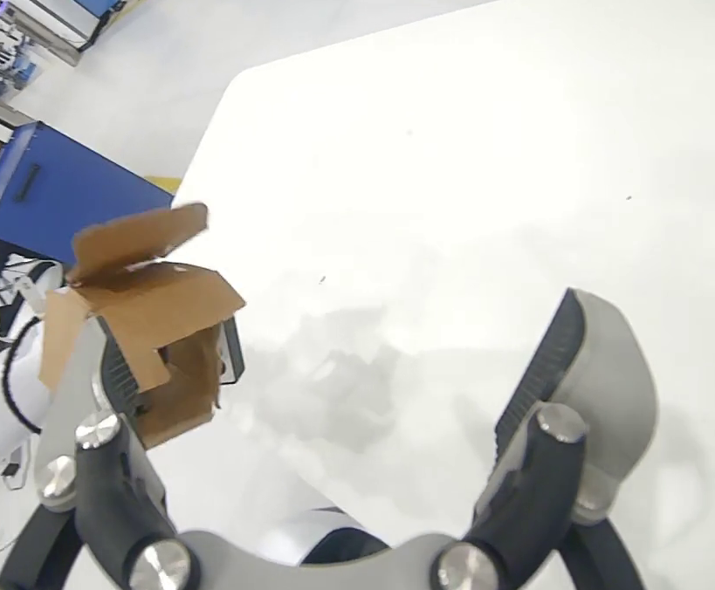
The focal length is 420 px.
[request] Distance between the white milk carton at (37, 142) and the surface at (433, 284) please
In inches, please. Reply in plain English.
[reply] This photo doesn't show any white milk carton.
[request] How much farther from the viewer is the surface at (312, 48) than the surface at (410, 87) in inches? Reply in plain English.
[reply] The difference in camera distance, the surface at (312, 48) minus the surface at (410, 87), is 58.5 inches.
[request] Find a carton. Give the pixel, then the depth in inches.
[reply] (157, 320), 8.4 inches
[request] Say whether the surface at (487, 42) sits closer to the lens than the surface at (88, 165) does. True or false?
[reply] true
